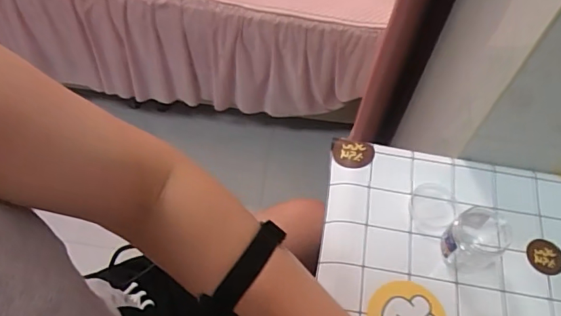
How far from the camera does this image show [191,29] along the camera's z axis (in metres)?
1.088

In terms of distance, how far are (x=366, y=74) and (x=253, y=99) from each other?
29.7 cm

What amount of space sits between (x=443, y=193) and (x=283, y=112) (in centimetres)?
74.3

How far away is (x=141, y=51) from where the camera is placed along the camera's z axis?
1.177 meters

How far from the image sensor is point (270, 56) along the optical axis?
3.606ft

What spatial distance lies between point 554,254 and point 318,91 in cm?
72.5

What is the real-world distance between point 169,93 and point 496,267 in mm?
982

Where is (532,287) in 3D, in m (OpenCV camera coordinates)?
(0.264, 0.135, 0.500)

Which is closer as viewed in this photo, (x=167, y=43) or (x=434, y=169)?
(x=434, y=169)

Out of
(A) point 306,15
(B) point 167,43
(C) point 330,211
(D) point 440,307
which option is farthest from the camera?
(B) point 167,43

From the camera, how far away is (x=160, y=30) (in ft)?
3.647

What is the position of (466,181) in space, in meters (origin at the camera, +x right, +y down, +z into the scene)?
(0.217, 0.027, 0.557)

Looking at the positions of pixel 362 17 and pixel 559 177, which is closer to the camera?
pixel 559 177

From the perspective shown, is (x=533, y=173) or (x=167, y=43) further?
(x=167, y=43)

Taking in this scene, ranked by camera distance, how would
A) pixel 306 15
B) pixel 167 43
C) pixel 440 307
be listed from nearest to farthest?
pixel 440 307 < pixel 306 15 < pixel 167 43

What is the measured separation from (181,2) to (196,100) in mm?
305

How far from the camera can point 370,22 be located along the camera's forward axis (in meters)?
1.034

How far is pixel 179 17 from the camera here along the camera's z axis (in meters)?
1.063

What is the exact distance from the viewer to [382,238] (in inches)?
20.40

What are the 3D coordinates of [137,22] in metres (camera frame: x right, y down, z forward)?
(-0.329, -0.312, 1.101)

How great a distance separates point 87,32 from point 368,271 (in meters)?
0.953

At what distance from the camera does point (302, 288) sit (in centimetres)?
37.9

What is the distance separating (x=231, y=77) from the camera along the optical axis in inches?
46.81
